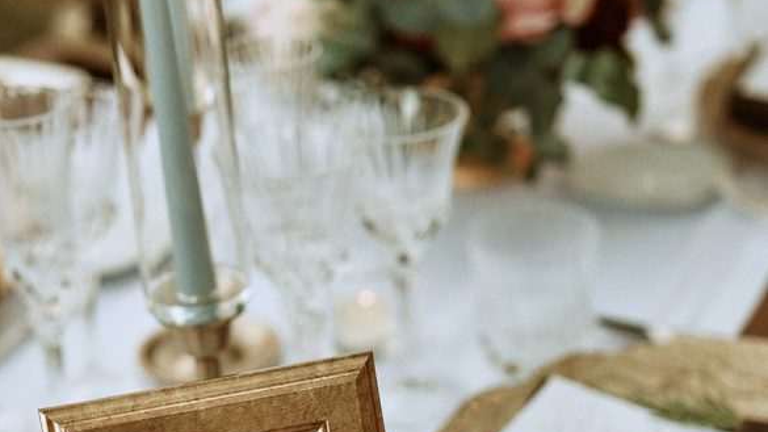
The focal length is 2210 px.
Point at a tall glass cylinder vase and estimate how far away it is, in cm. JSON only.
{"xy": [166, 29], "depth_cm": 105.6}
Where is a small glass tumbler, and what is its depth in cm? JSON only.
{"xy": [533, 281], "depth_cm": 123.6}
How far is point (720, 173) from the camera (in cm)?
143.9
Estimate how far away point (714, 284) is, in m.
1.337
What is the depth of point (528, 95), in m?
1.380
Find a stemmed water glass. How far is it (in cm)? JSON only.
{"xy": [37, 218], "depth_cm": 118.2}
